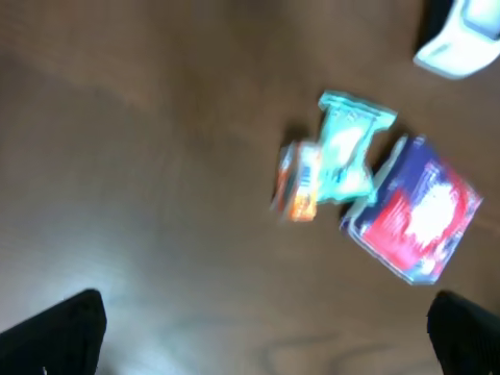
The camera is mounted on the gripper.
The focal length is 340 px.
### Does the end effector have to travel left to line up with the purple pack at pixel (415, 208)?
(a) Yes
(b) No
(b) No

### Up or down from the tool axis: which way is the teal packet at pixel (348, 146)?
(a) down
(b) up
(a) down

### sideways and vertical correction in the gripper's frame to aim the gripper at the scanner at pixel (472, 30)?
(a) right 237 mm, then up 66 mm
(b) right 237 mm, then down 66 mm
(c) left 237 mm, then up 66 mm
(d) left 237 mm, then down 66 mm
(a) right 237 mm, then up 66 mm

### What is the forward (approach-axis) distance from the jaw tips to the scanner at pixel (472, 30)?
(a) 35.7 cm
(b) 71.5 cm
(a) 35.7 cm

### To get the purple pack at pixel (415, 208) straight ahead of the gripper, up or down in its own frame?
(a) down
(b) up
(a) down

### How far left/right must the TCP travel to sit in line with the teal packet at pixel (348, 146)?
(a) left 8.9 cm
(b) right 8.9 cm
(b) right 8.9 cm

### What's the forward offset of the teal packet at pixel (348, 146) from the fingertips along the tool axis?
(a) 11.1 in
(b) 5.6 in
(a) 11.1 in

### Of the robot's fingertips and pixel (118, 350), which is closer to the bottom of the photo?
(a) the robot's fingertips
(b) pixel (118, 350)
(b) pixel (118, 350)

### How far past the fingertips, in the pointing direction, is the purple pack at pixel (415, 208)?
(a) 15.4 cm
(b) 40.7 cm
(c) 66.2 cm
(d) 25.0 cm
(d) 25.0 cm

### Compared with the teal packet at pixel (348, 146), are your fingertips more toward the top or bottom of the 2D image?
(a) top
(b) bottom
(b) bottom

